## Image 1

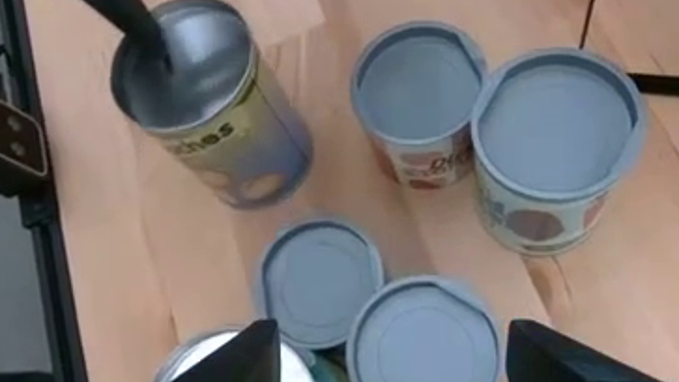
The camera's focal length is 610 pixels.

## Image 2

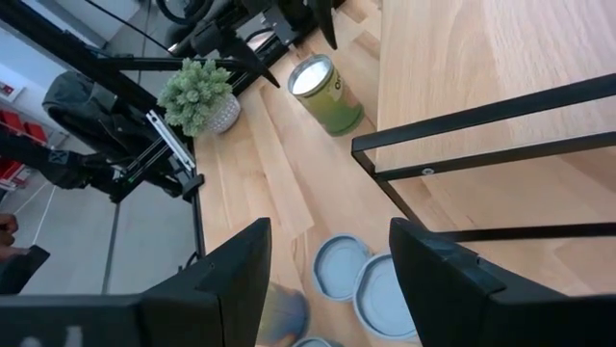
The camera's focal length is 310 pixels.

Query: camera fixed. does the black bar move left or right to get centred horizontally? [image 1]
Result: right
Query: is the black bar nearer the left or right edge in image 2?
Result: right
